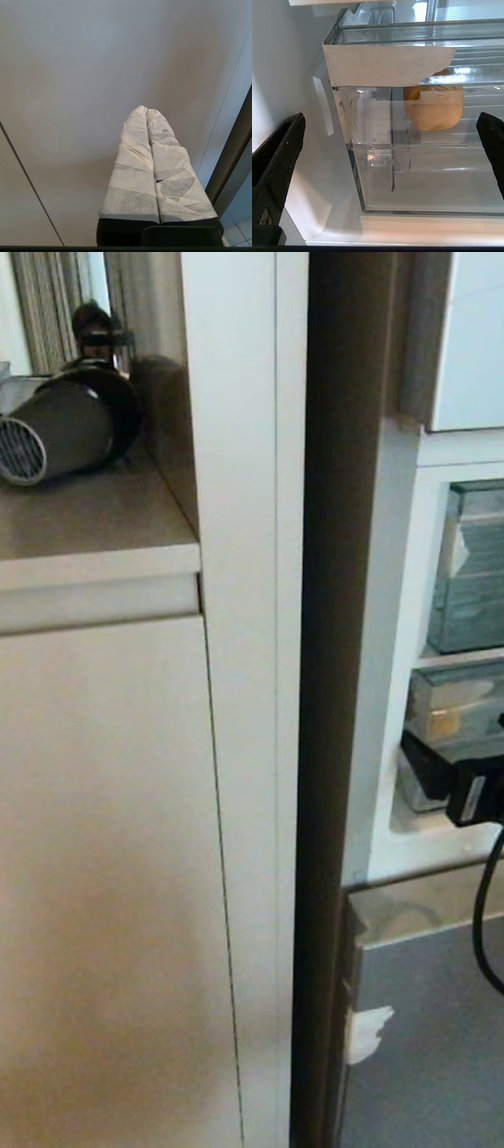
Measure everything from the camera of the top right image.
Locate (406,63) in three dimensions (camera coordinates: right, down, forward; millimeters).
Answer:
(13, -28, 104)

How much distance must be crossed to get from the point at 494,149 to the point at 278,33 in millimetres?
113

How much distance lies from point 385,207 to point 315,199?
57 millimetres

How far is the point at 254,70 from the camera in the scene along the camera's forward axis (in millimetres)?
94

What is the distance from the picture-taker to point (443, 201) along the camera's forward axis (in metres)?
0.186

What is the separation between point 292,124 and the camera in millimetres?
109

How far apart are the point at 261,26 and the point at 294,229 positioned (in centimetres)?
14.9

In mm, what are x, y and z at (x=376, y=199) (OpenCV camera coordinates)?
(-2, 60, 188)

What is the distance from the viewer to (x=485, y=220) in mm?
176

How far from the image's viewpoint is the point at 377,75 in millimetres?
107

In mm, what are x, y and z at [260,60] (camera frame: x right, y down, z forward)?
(-51, -28, 96)

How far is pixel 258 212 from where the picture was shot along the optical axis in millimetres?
70

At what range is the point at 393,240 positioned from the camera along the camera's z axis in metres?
0.176

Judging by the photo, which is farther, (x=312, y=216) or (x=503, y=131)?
(x=312, y=216)

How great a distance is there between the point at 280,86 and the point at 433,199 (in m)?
0.144

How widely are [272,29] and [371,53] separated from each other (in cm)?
4.5

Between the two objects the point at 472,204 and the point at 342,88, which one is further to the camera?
the point at 472,204

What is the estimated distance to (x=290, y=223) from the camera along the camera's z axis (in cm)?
17.1

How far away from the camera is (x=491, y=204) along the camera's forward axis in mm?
183
